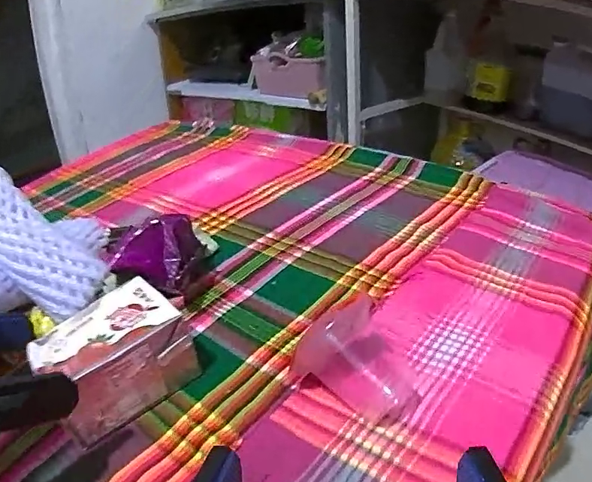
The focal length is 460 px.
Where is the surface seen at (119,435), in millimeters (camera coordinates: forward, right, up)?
(186, -83, -83)

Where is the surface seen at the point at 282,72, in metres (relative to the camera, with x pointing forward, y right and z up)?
(1.053, -0.040, 0.403)

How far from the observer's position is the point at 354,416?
185 mm

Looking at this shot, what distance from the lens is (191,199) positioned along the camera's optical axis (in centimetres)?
39.8

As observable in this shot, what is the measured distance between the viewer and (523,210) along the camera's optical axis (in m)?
0.337

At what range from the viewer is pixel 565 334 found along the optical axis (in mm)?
213

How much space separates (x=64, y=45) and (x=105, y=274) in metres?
1.298

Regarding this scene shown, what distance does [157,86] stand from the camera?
141.7 cm

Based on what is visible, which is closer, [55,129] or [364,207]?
[364,207]

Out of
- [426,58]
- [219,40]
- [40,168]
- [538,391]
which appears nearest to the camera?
[538,391]

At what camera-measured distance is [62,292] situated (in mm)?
213

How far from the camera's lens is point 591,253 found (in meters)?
0.280

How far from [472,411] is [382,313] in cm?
7.7

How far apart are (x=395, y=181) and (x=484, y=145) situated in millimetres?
873

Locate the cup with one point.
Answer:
(356,356)

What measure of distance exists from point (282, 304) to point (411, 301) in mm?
72

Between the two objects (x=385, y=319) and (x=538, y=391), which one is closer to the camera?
(x=538, y=391)

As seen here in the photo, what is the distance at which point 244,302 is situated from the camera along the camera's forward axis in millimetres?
262
